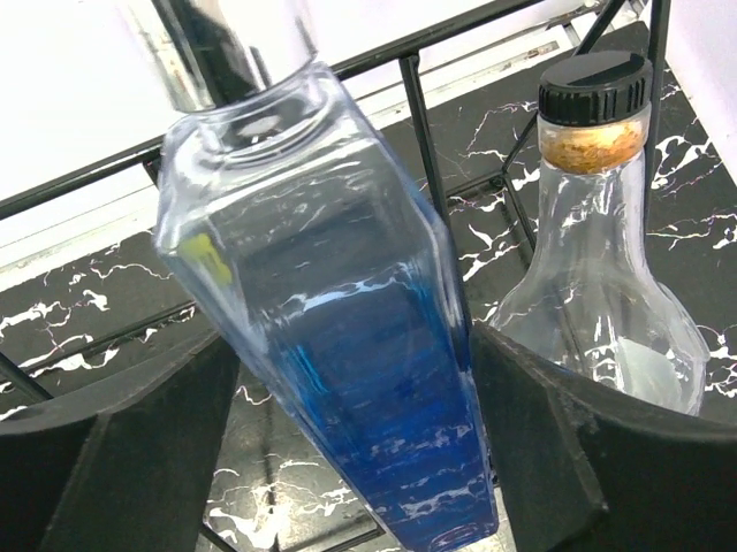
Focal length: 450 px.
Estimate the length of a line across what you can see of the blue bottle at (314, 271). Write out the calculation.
Real span ≈ 5.7 cm
Edges: (222, 334), (424, 198)
Span in the image = √((424 - 222)² + (334 - 198)²) = 244 px
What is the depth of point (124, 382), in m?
0.092
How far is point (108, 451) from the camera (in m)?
0.074
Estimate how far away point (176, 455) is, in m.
0.101
